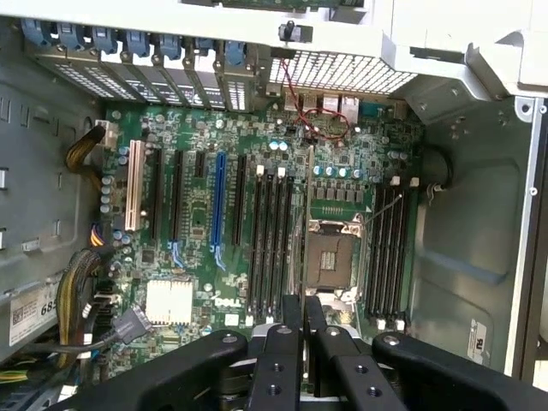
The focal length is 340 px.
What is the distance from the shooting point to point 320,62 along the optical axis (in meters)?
0.220

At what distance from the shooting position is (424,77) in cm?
24.2

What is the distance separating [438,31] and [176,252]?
278 mm

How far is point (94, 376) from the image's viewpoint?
1.086ft

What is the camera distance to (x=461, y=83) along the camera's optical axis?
0.215m

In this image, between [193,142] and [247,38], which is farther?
[193,142]

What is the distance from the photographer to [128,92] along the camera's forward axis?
0.981 ft

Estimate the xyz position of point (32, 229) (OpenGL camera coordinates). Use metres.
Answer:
(-0.176, -0.014, -0.244)

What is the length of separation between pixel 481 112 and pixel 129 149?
31.2 cm

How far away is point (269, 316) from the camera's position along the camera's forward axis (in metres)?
0.347

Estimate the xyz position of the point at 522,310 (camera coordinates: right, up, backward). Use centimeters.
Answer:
(16.5, -6.7, -22.0)

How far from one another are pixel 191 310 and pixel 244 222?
10.5 cm

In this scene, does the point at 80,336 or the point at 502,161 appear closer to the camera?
the point at 502,161

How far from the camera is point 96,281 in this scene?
13.10 inches

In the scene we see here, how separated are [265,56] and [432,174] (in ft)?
0.689

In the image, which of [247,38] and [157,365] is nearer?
[157,365]

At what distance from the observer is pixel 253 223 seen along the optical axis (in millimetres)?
340
